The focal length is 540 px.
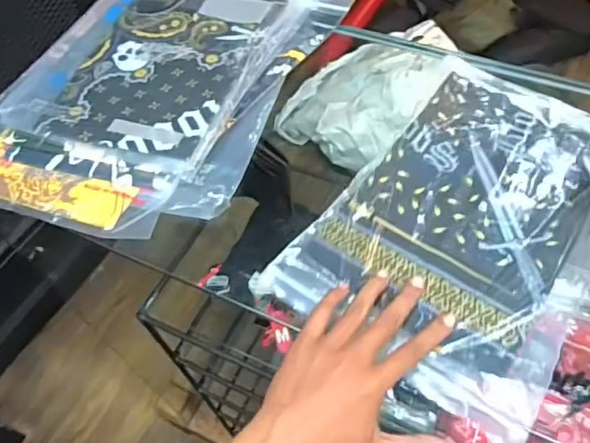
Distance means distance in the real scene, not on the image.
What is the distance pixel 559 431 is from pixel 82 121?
0.741 meters

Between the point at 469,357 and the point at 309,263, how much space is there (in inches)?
6.20

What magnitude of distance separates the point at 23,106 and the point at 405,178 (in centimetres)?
43.0

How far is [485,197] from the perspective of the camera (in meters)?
0.517

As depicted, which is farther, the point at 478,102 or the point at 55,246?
the point at 55,246

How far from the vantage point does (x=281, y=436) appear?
392 millimetres

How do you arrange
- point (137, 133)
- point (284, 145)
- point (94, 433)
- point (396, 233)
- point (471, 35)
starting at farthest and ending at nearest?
point (284, 145) → point (471, 35) → point (94, 433) → point (137, 133) → point (396, 233)

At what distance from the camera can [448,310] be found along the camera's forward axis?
45.6 cm

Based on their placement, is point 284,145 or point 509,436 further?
point 284,145

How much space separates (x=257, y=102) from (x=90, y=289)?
1.351 meters

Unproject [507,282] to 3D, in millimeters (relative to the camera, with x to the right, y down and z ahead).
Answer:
(186, 53, 464)

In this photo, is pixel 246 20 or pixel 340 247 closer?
pixel 340 247

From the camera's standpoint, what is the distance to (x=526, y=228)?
494 mm

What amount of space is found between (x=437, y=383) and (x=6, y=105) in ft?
1.748

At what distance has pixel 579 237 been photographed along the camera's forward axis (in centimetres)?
47.7

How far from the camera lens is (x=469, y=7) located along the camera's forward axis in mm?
1861

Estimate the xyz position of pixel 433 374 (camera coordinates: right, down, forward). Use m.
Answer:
(0.111, 0.121, 0.431)

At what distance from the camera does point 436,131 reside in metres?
0.562

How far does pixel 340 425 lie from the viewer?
1.290 feet

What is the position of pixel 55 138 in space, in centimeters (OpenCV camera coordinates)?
(-25.6, -9.0, 58.7)

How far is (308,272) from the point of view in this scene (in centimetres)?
48.9

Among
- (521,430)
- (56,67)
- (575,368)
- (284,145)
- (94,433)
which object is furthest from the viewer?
(284,145)

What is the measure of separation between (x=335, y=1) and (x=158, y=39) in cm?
23.0
